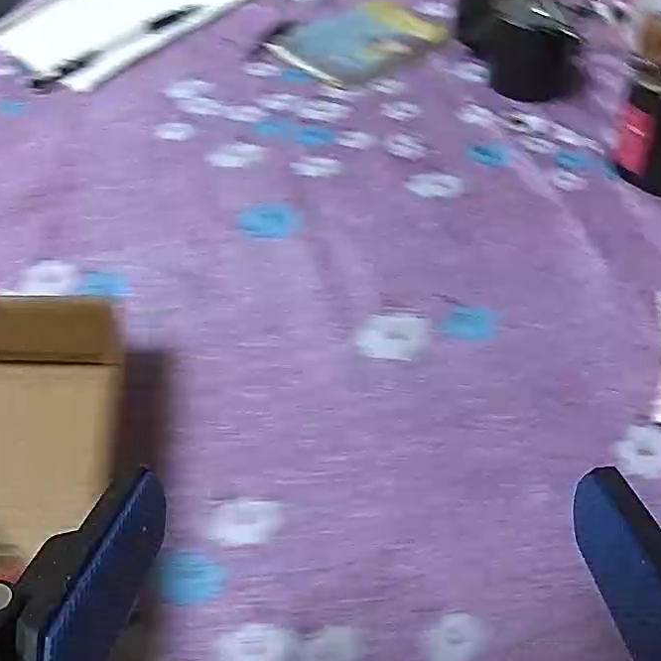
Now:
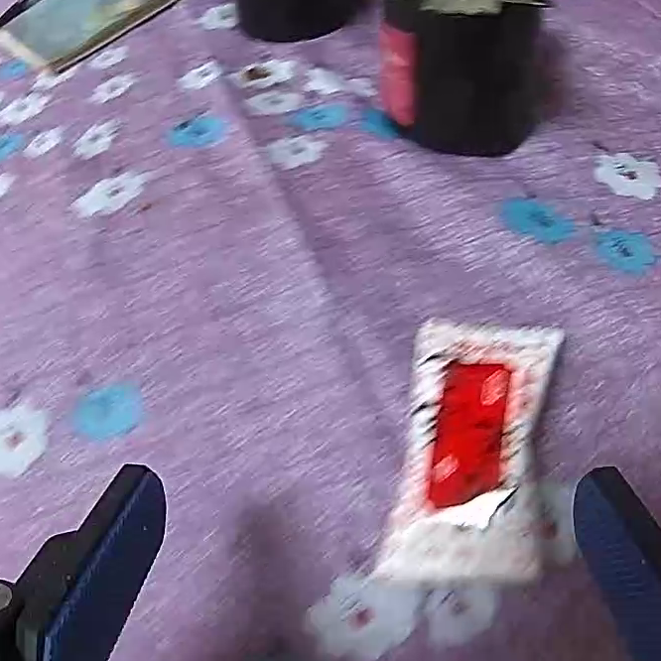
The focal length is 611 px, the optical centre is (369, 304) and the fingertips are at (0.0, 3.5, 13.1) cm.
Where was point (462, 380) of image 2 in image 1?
out of view
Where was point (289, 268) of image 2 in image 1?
[579, 249]
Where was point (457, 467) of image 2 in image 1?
out of view
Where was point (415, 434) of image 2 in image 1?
out of view
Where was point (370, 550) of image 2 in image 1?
[648, 411]
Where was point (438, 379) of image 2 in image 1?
out of view
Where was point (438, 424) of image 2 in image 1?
out of view
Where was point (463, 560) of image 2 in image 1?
out of view
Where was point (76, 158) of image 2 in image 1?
[395, 155]
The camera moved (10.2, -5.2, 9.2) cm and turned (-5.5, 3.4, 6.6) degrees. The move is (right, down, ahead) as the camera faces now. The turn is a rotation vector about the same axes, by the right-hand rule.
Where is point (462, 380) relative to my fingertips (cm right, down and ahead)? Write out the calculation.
Same point in image 1: out of view, so can't triangulate
Depth ≈ 15.3 cm
Right of the camera = (x - centre x) · depth / focal length = (462 - 369) · 15.3 / 611 = 2.3 cm
Down from the camera = (y - centre y) · depth / focal length = (380 - 304) · 15.3 / 611 = 1.9 cm
From the fingertips = (right, down, depth) - fingertips = (2.3, 1.9, 15.3) - (0.0, 3.5, 13.1) = (2.3, -1.6, 2.2) cm
Between the fingers? no
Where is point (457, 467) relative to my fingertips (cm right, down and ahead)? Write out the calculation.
Same point in image 1: out of view, so can't triangulate
Depth ≈ 13.9 cm
Right of the camera = (x - centre x) · depth / focal length = (457 - 369) · 13.9 / 611 = 2.0 cm
Down from the camera = (y - centre y) · depth / focal length = (467 - 304) · 13.9 / 611 = 3.7 cm
From the fingertips = (right, down, depth) - fingertips = (2.0, 3.7, 13.9) - (0.0, 3.5, 13.1) = (2.0, 0.2, 0.8) cm
Between the fingers? maybe
